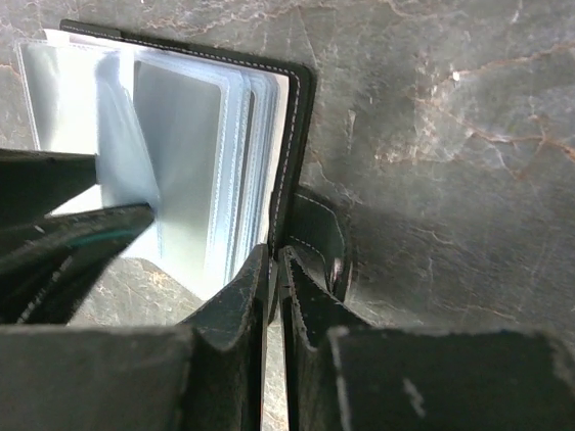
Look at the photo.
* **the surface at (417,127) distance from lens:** 4.5 inches.
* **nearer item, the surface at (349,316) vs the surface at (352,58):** The surface at (349,316).
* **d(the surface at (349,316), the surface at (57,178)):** 5.7 inches.
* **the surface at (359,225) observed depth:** 5.2 inches.
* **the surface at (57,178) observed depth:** 6.7 inches.
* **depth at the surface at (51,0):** 8.6 inches.
